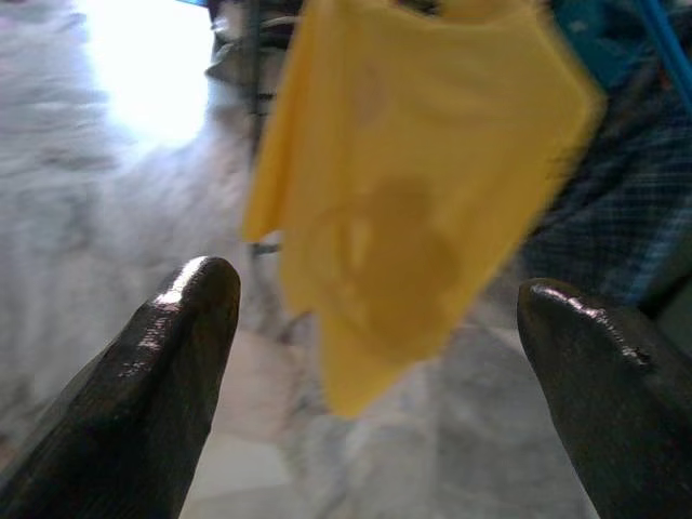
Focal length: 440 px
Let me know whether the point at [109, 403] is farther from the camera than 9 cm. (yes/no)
no
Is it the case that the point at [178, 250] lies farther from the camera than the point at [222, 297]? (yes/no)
yes
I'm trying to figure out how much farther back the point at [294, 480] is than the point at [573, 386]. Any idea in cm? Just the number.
71
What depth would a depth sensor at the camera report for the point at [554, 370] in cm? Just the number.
9
